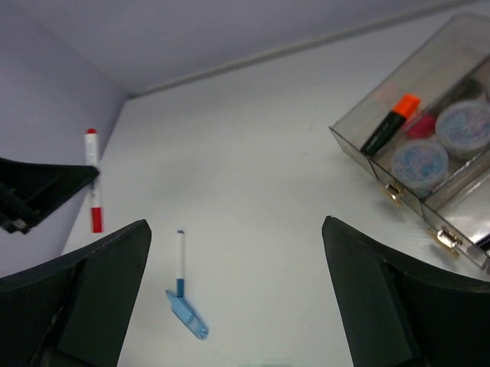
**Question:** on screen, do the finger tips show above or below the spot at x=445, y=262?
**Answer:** In the shot, the finger tips are above the spot at x=445, y=262.

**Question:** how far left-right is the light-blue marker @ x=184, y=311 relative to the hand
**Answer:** 9.4 cm left.

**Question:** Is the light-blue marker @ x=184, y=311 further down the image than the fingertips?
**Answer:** Yes.

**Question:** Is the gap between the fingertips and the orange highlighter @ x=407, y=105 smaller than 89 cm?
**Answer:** yes

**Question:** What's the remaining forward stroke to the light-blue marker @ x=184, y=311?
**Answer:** I'd say 7.6 cm.

